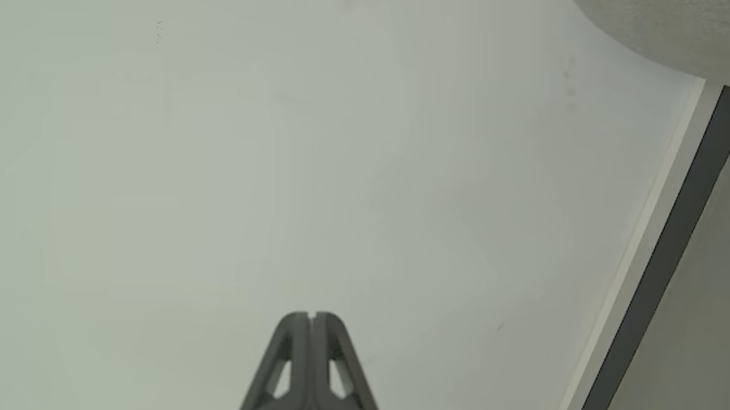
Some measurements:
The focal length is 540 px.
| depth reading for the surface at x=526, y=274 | 64.5 cm |
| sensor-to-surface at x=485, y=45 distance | 55.4 cm |
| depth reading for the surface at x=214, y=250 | 58.5 cm |
